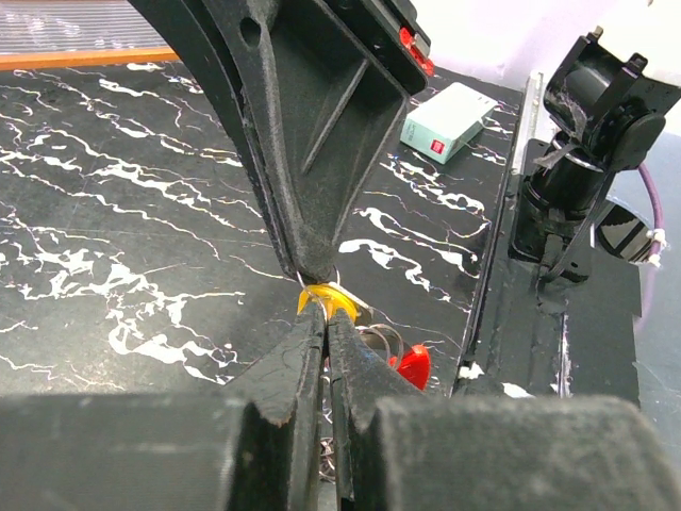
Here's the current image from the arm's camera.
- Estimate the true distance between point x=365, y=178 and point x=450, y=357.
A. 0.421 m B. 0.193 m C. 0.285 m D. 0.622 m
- B. 0.193 m
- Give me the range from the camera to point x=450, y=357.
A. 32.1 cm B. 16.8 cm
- A. 32.1 cm
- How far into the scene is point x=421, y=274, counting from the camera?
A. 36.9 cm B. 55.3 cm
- A. 36.9 cm
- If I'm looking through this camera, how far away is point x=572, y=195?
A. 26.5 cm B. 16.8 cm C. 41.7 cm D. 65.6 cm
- C. 41.7 cm
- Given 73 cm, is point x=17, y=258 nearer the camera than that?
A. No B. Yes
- B. Yes
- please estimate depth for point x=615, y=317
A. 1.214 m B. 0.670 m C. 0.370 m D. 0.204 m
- C. 0.370 m
